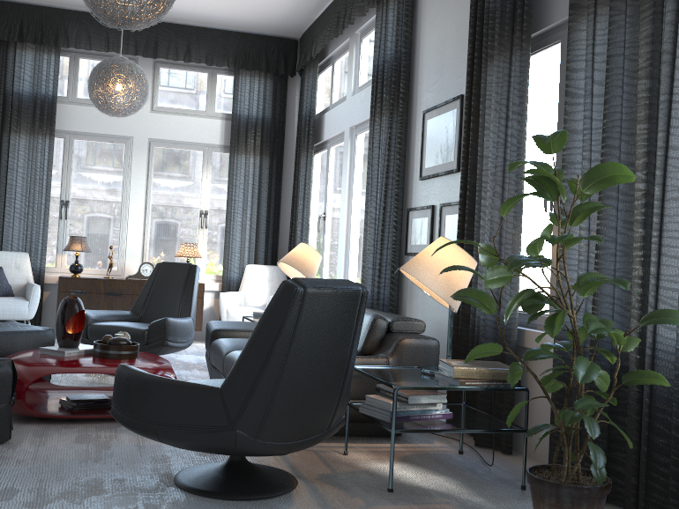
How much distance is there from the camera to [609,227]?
3.10 meters

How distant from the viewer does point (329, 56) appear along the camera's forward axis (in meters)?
7.71

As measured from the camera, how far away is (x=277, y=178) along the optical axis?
8.41 meters

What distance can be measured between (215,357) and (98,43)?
14.4 ft

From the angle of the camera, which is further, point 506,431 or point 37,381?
point 37,381

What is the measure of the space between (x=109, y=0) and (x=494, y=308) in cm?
272

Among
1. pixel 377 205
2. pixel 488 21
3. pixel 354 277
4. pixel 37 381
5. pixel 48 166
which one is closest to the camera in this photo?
pixel 488 21

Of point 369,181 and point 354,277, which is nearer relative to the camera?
point 369,181

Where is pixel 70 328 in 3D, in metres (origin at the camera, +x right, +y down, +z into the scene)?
(-1.50, 0.42, 4.32)

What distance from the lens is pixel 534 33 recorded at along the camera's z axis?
394 cm

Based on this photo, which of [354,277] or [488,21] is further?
[354,277]

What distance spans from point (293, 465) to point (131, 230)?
525 cm

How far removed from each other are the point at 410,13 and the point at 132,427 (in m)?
3.73

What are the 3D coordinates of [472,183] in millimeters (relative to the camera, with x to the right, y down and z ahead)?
(722, -388, 4277)

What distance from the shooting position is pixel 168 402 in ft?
8.96

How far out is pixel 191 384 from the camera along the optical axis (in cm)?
272

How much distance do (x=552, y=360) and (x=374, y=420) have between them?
3.12 feet

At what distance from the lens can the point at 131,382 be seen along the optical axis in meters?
2.85

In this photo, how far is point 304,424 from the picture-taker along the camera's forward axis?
9.18ft

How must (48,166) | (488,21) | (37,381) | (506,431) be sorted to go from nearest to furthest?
(506,431) → (488,21) → (37,381) → (48,166)

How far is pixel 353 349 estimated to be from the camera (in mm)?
2838

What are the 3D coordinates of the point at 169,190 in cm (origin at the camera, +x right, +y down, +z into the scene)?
(-180, -68, 819)

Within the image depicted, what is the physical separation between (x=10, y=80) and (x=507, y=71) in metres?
5.54
